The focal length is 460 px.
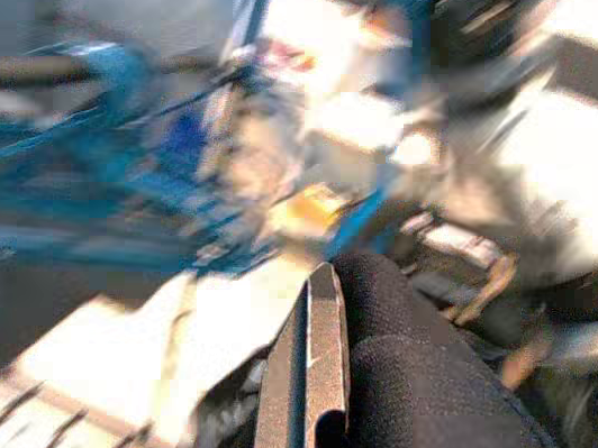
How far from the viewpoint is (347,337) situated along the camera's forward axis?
0.284ft

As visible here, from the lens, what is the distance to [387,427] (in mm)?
66

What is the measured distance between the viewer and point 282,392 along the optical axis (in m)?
0.075

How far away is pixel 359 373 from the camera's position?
77 mm

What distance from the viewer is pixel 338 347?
79 millimetres

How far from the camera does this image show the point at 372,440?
6.6 centimetres

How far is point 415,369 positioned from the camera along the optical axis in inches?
2.89

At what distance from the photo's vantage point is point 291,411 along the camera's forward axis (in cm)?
7.0

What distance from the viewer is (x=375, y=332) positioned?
84 millimetres
